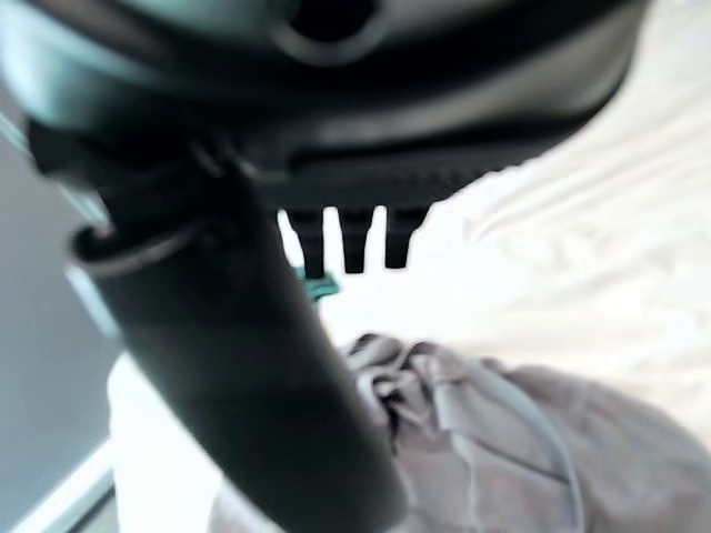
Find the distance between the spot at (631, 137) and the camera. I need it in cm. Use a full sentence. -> In camera coordinates, the spot at (631, 137) has a depth of 46.1 centimeters.
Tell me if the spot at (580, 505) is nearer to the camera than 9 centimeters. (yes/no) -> no
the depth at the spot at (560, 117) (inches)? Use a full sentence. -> The distance from the camera to the spot at (560, 117) is 2.4 inches.
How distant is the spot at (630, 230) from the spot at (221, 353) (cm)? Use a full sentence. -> The distance separating the spot at (221, 353) and the spot at (630, 230) is roughly 42.6 centimeters.
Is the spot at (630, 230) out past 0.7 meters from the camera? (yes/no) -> no
